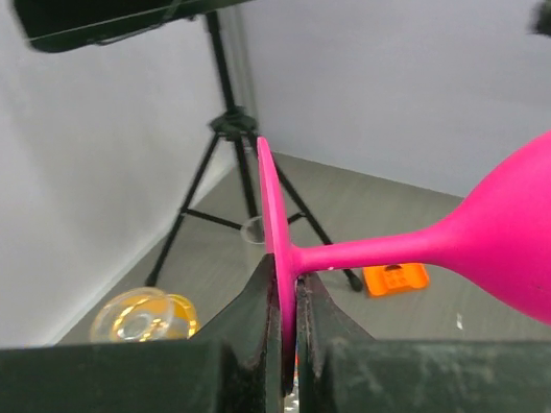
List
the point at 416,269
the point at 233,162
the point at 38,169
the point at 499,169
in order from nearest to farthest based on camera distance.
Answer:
the point at 499,169 → the point at 38,169 → the point at 416,269 → the point at 233,162

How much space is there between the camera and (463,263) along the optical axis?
0.135 metres

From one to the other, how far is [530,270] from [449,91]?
2.430 feet

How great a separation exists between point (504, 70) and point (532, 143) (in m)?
0.685

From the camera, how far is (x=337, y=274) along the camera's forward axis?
0.753 m

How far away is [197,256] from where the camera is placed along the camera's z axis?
32.80 inches

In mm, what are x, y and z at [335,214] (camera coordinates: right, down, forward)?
(118, 16, 869)

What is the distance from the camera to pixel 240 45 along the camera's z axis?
957mm

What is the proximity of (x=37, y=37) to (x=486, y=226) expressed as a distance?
47.0 cm

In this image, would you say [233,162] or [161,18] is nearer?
[161,18]

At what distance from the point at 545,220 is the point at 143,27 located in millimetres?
465

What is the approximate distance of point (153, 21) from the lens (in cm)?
48.8

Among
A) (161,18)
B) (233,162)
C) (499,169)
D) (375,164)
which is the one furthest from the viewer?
(233,162)

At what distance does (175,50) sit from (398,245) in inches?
30.95

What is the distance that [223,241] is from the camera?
0.852 metres

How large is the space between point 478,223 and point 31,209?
2.229 feet

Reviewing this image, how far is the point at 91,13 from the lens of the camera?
46.4cm

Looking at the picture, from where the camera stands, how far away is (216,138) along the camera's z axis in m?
0.651

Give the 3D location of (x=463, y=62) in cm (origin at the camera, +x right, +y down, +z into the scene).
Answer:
(31.8, -24.3, 74.3)

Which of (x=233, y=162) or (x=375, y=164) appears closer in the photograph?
(x=375, y=164)

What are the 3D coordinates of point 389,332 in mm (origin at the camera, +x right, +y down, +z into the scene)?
(171, 187, 656)

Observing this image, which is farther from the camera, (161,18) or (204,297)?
(204,297)

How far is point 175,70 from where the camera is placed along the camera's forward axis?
2.769 feet
